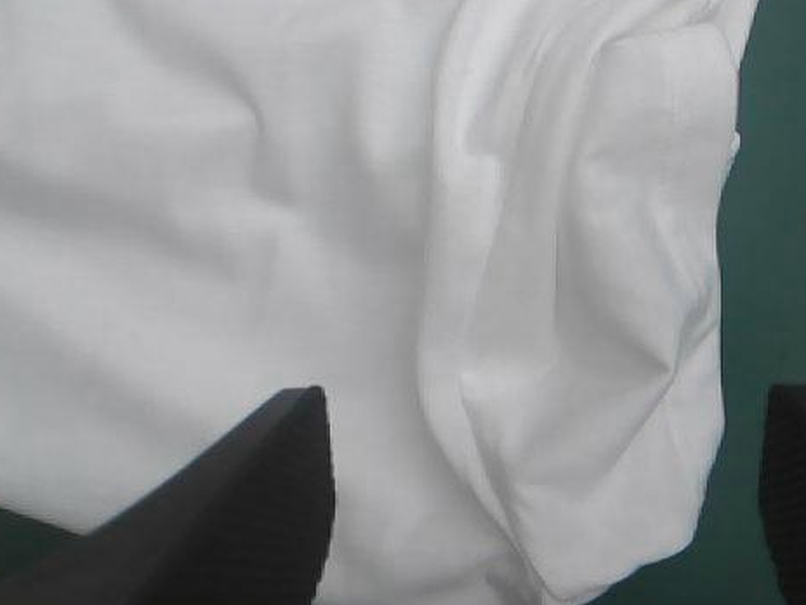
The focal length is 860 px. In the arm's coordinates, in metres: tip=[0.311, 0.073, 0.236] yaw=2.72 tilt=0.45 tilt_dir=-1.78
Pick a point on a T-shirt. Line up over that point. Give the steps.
T-shirt: pixel (365, 122)
Going straight down, the gripper lands at: (580, 361)
Error right in the image: about -0.070 m
Error up in the image: about 0.075 m
Image right, in the arm's axes = (cos(yaw), sin(yaw)) = (cos(2.72), sin(2.72)) = (-0.912, 0.409)
Image up, in the arm's axes = (-sin(yaw), cos(yaw)) = (-0.409, -0.912)
Move = error right * image right + error up * image up = -0.070 * (-0.912, 0.409) + 0.075 * (-0.409, -0.912) = (0.033, -0.097) m
New position = tip + move = (0.311, 0.073) + (0.033, -0.097) = (0.344, -0.024) m
Length of the move = sqrt(0.033^2 + (-0.097)^2) = 0.102 m
Lined up before the move (within 0.02 m)? 0.102 >= 0.02, so no
